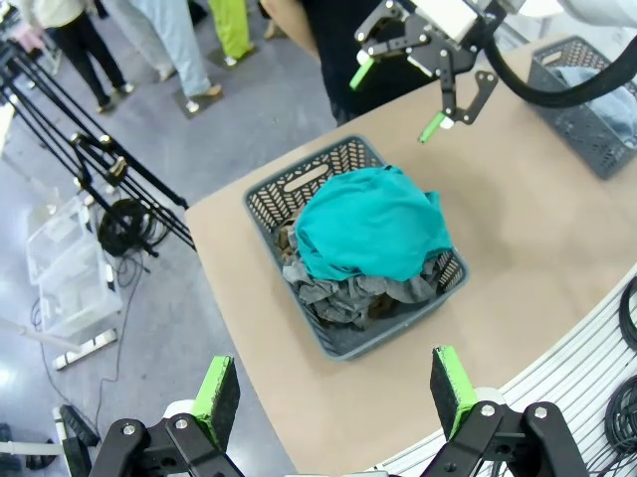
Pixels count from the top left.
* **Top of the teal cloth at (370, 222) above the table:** 21.7 centimetres.
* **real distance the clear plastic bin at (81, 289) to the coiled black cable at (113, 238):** 35.5 centimetres.
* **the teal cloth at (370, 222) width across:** 18.3 centimetres.
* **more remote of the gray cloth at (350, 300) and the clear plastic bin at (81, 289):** The clear plastic bin.
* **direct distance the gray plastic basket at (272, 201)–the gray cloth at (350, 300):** 22.2 centimetres.
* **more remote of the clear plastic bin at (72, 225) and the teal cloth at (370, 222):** The clear plastic bin.
